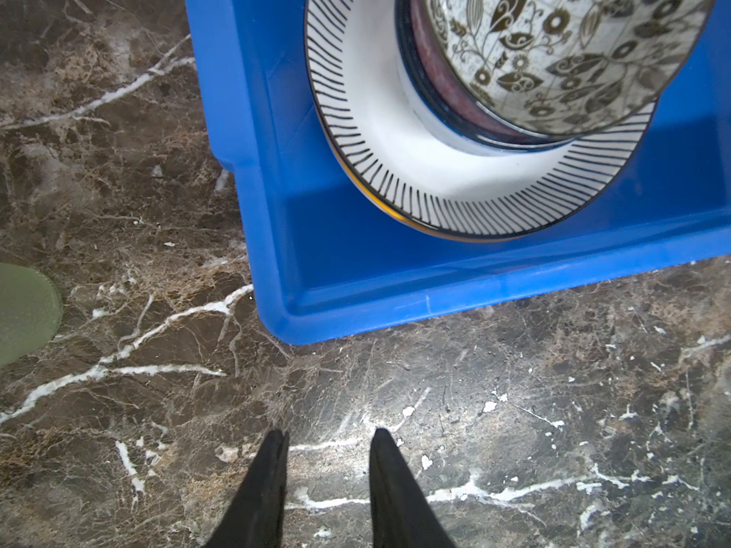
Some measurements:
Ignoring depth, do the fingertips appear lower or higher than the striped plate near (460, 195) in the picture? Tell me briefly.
In the picture, the fingertips appear lower than the striped plate near (460, 195).
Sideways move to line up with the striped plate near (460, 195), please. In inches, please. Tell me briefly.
Roughly 3.4 inches right.
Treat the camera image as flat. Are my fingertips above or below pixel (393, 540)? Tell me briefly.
The fingertips appear above pixel (393, 540) in the camera image.
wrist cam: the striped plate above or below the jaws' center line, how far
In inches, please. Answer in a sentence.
Moving 1.7 inches up aligns it.
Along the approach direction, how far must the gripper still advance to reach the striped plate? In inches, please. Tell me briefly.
About 5.1 inches along the axis.
